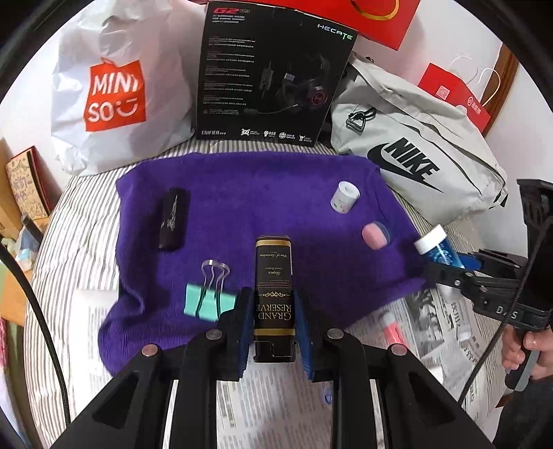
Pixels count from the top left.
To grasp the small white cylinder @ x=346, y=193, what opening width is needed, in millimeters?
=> Something like 27mm.
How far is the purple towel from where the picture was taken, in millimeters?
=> Maybe 247mm.
